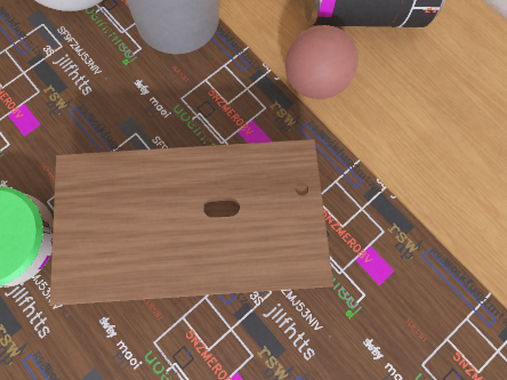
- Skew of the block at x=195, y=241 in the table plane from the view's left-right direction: 5°
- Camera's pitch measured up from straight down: 13°
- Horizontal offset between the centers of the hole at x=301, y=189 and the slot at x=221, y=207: 0.065 meters
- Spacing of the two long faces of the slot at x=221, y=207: 0.015 meters
